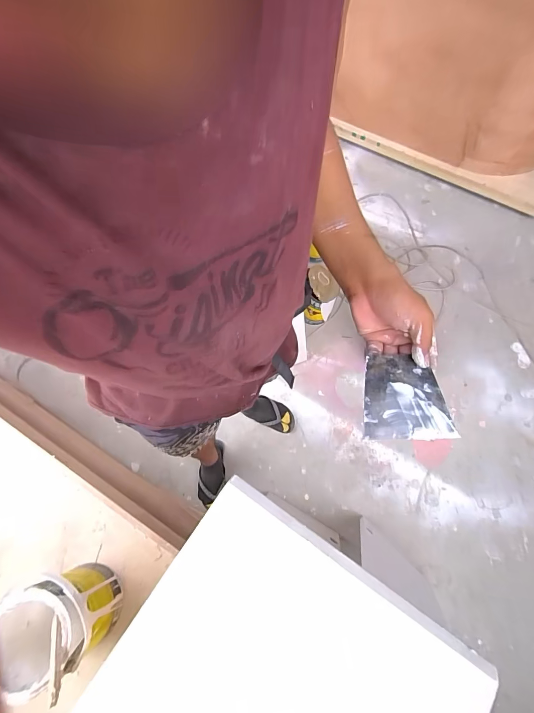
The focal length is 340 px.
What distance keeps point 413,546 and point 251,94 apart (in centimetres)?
135.4

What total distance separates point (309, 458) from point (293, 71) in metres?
1.241

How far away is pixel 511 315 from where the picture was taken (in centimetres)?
143.2

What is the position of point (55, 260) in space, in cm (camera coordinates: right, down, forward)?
(-10.8, -4.9, 17.8)

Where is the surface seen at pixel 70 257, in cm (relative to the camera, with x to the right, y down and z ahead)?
(-10.1, -5.1, 17.9)

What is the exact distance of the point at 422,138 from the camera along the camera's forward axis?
1.613 meters

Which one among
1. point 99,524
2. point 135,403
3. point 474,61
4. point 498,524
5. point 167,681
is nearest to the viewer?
point 167,681

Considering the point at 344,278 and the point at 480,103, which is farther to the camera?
the point at 480,103

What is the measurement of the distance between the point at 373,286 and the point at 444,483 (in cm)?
113.8

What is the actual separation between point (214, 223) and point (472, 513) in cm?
136.8

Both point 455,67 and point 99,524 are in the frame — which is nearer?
point 99,524

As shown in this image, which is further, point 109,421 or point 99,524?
point 109,421

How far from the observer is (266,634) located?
34.7 cm

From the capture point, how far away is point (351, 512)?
121.1 centimetres

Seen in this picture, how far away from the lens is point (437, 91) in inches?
57.01

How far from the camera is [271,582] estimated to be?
359 mm

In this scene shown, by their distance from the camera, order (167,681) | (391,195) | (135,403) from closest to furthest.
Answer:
1. (167,681)
2. (135,403)
3. (391,195)

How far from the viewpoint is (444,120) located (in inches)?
59.71

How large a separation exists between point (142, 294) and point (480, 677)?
42.6 centimetres

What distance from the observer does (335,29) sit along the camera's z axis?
0.724ft

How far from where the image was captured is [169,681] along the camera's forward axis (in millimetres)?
322

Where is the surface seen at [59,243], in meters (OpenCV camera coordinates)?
(-0.102, -0.056, 0.172)

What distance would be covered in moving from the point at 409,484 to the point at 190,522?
2.599 ft
